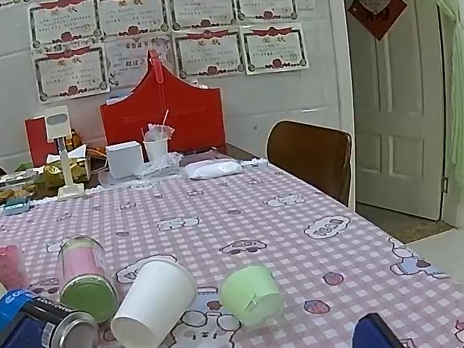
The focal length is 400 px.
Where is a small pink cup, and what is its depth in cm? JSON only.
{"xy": [2, 263], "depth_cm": 50.3}
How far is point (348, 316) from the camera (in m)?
0.403
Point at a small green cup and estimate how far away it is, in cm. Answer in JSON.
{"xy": [252, 295], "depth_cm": 38.5}
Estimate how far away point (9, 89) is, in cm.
137.1
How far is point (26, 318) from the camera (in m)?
0.105
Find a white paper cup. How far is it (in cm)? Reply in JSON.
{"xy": [154, 305], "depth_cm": 38.7}
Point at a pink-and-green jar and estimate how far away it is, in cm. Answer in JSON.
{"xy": [86, 279], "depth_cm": 42.8}
